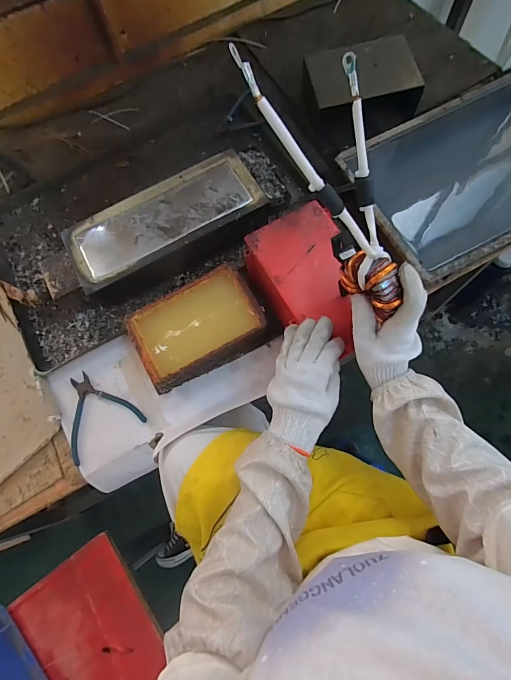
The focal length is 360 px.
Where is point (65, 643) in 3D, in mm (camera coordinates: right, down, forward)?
(-301, 483, 581)

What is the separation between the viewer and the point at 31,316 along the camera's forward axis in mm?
667

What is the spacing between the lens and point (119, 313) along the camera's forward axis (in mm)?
660

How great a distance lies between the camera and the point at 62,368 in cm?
63.1

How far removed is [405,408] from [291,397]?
135 mm

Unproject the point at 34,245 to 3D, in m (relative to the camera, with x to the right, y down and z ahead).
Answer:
(-0.443, -0.191, 0.722)

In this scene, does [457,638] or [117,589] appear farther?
[117,589]

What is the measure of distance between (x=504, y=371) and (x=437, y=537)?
116.3cm

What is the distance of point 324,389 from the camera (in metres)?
0.444

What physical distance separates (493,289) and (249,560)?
1.500 meters

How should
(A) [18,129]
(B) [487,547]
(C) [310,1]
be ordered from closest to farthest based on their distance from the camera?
(B) [487,547] < (A) [18,129] < (C) [310,1]

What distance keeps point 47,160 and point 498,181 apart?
1.120 m

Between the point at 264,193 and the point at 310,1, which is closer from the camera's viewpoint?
the point at 264,193

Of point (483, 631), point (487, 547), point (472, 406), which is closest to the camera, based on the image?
point (483, 631)

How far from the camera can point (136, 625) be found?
583mm

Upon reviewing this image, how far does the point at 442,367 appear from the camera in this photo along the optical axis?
1.378m

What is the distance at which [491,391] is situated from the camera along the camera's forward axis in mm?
1343

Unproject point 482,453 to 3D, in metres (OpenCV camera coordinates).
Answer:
(0.253, 0.127, 0.401)

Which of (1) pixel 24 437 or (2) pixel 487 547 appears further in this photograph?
(1) pixel 24 437

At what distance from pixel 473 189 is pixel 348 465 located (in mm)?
900

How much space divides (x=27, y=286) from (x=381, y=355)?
2.148 feet

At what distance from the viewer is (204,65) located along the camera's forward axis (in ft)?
2.846

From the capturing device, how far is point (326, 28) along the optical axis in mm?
873
